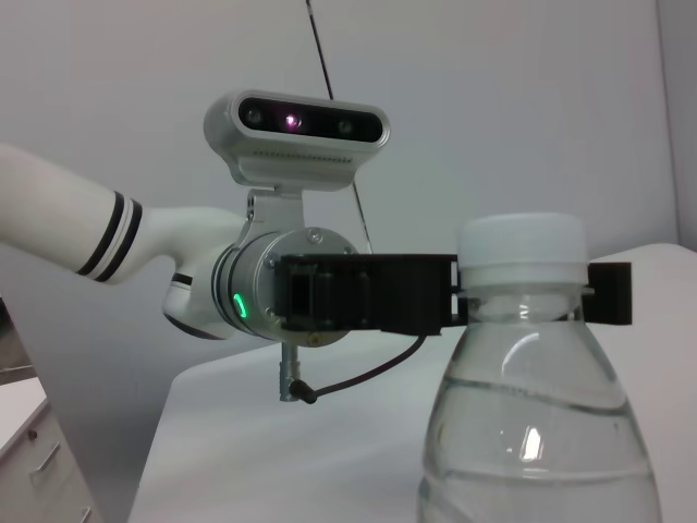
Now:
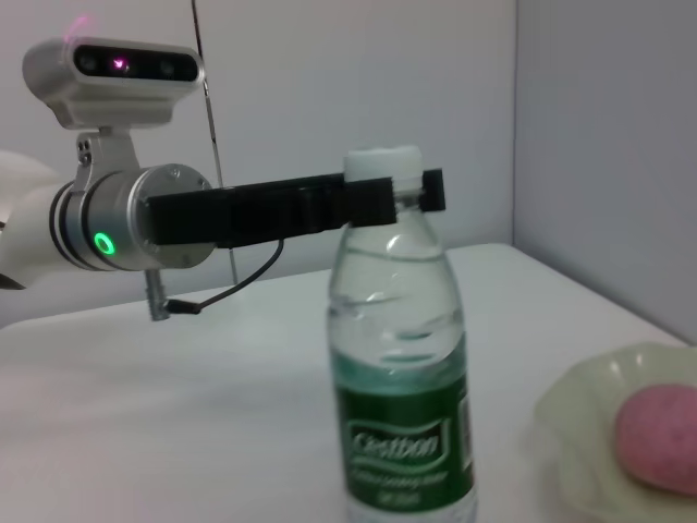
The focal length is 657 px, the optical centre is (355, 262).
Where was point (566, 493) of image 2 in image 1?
out of view
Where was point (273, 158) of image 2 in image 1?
[410, 184]
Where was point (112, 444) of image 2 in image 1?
[287, 490]
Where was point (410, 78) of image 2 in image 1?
[545, 83]
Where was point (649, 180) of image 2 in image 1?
out of view
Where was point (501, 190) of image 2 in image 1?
[660, 185]
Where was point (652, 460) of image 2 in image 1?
out of view
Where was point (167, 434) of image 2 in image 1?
[336, 479]
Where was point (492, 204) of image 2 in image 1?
[652, 201]
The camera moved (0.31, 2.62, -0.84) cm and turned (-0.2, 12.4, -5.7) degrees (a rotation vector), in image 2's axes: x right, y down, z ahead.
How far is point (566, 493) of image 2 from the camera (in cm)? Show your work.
Match in image 1: out of view, so can't triangulate
Estimated depth ≈ 32.5 cm
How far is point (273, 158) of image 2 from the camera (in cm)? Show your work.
Match in image 1: (410, 184)
Lens distortion: small
Without the rotation = (410, 184) rotated by (0.2, -12.4, 5.7) degrees = (275, 180)
Disparity in y = 180 − 158 = 22 px
Pixels from centre = 180 − 262 = -82 px
Depth = (focal length × move down − pixels from centre × move ahead) ÷ disparity = (657 × 2.62 − (-82) × (-0.84)) ÷ 22 = (1721.34 − 68.88) ÷ 22 = 1652.46 ÷ 22 = 75.1 cm
